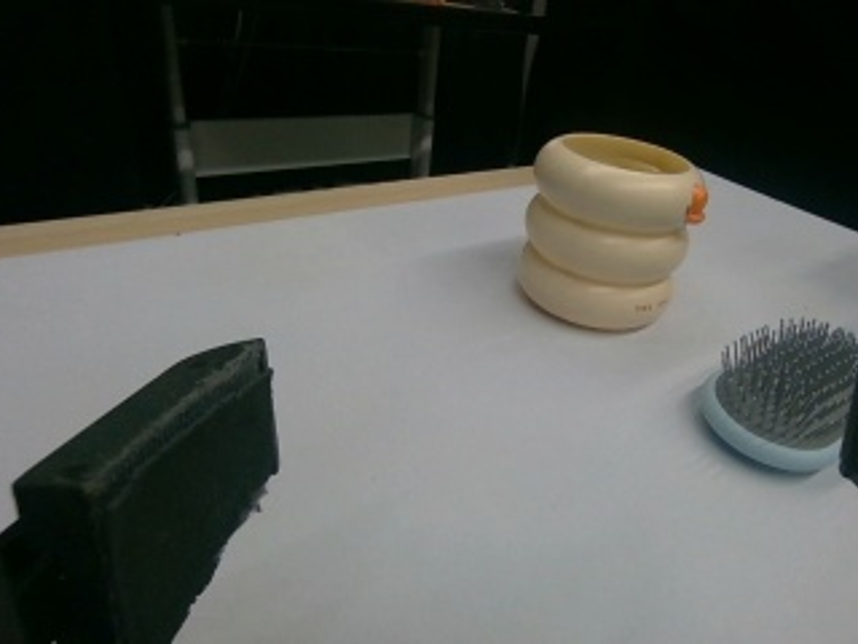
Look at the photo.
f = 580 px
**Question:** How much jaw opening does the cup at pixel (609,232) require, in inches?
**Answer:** 3.7

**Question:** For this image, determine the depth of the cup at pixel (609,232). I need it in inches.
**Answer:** 12.8

